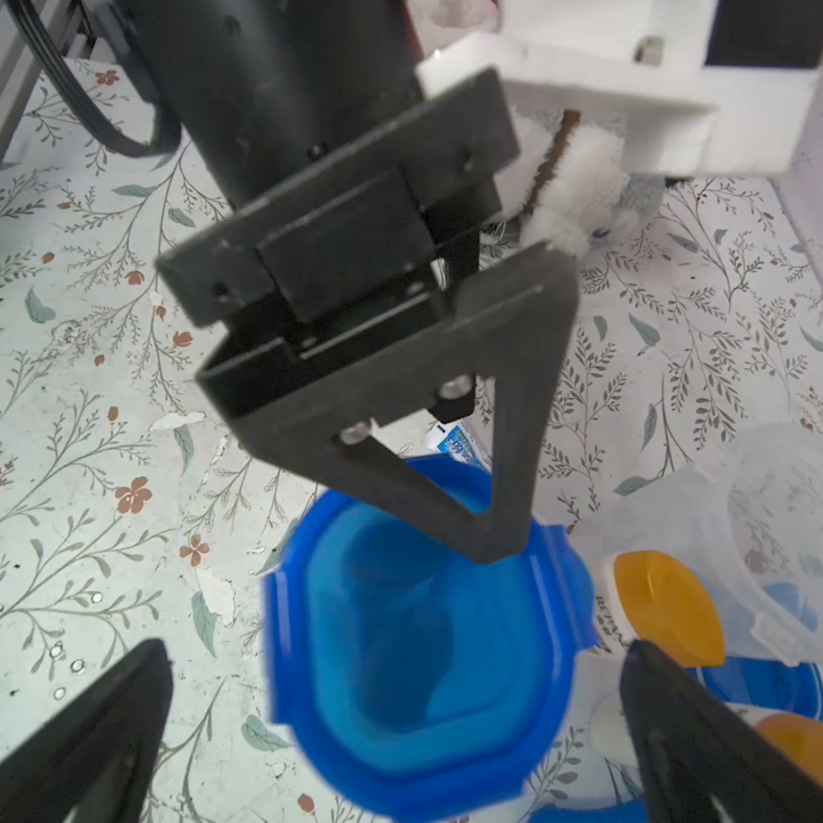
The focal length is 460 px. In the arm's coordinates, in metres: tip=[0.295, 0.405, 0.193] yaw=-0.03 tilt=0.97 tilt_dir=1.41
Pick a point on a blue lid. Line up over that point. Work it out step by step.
Blue lid: at (422, 688)
Spot straight below the gripper: (375, 670)
Offset right in the image ≈ 0.013 m
Offset up in the image ≈ -0.004 m
Image right, in the arm's axes = (cos(yaw), sin(yaw)) = (cos(-0.03), sin(-0.03)) = (1.000, -0.030)
Image up, in the arm's axes = (-sin(yaw), cos(yaw)) = (0.030, 1.000)
Move = offset right * image right + offset up * image up = 0.013 * (1.000, -0.030) + (-0.004) * (0.030, 1.000) = (0.013, -0.004) m
New position = tip + move = (0.295, 0.405) + (0.013, -0.004) = (0.308, 0.401) m
Distance to move = sqrt(0.013^2 + (-0.004)^2) = 0.014 m
Already lined up (within 0.02 m)? 0.014 < 0.02, so yes
